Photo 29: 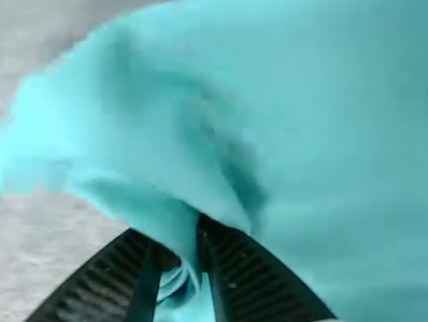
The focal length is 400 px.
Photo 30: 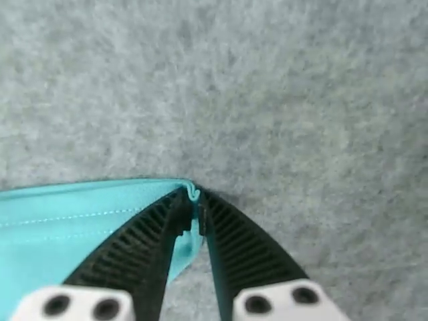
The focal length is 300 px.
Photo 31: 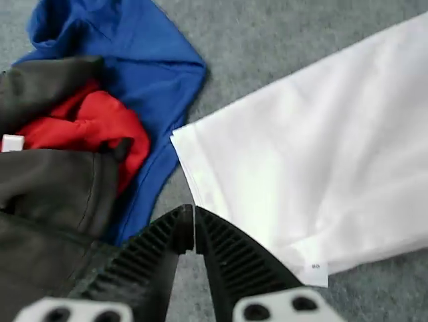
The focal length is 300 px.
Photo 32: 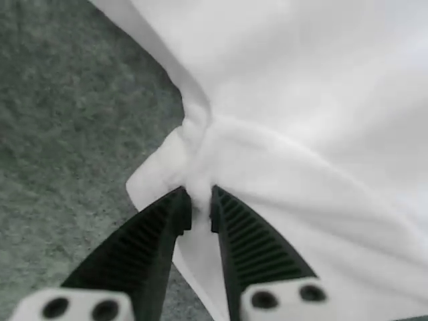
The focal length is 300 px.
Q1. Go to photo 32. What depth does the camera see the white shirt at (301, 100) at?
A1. The estimated depth of the white shirt at (301, 100) from the camera is 10.9 cm.

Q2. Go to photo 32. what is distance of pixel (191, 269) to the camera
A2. The distance between the lens and pixel (191, 269) is 13.5 cm.

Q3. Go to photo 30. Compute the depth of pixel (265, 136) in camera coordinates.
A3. Pixel (265, 136) has a depth from the camera of 11.0 cm.

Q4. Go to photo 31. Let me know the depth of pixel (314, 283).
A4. Along the camera's viewing axis, pixel (314, 283) is 20.8 cm out.

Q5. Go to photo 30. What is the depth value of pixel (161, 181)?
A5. The depth at pixel (161, 181) is 11.7 cm.

